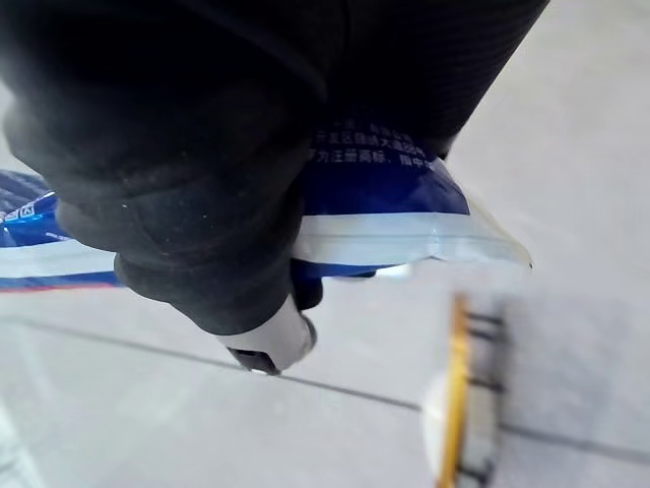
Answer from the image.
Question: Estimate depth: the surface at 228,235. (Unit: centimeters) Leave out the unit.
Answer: 6.8

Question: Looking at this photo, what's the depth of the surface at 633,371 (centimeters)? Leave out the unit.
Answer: 31.1

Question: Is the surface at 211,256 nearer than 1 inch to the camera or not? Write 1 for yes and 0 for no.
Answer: 0

